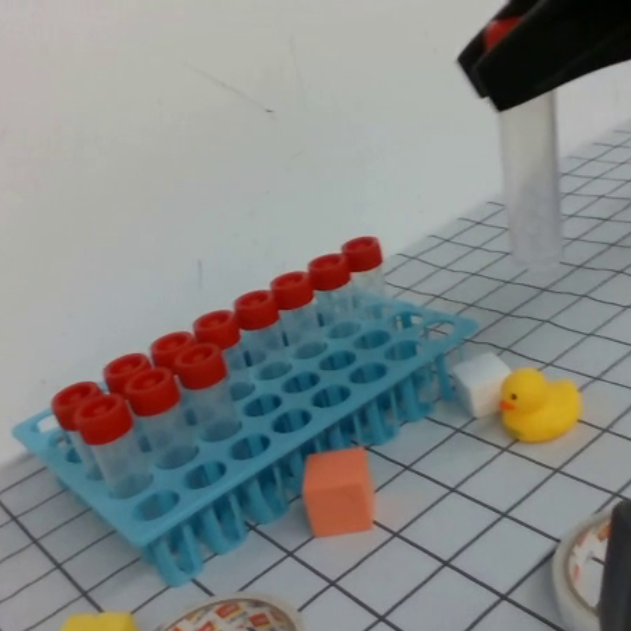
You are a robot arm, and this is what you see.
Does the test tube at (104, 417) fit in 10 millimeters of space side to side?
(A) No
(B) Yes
(A) No
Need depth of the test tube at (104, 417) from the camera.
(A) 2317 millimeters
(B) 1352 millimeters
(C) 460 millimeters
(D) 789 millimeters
(C) 460 millimeters
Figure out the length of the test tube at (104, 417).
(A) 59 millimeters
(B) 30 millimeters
(A) 59 millimeters
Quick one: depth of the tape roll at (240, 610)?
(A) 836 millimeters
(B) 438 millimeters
(B) 438 millimeters
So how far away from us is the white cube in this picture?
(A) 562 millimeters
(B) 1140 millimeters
(A) 562 millimeters
